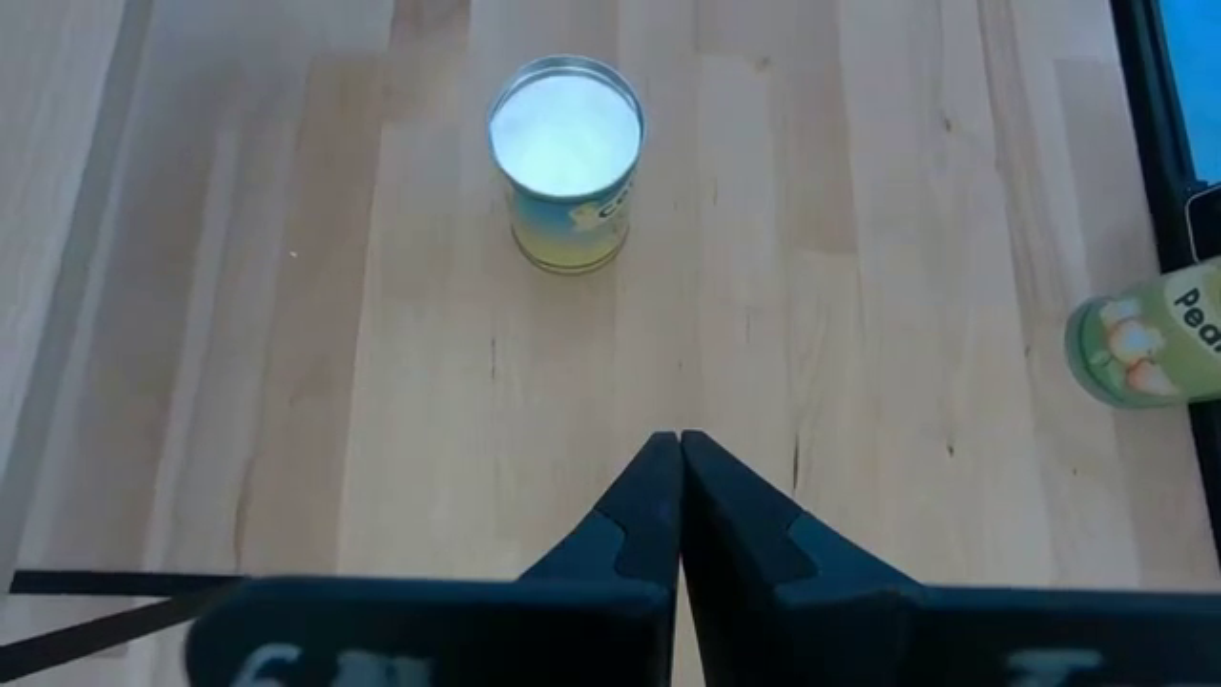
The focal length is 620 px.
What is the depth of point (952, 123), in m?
0.384
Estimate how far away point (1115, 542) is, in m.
0.332
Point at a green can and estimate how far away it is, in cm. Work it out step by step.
Position in the image: (1141, 336)
Opposite edges: (1140, 287), (1156, 404)
Size in the image = √((1156 − 1140)² + (404 − 287)²) = 118 px
Physical size ≈ 6.3 cm
Depth = focal length × physical size / size in the image = 620 × 6.3 / 118 = 33.1 cm
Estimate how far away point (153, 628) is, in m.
0.232
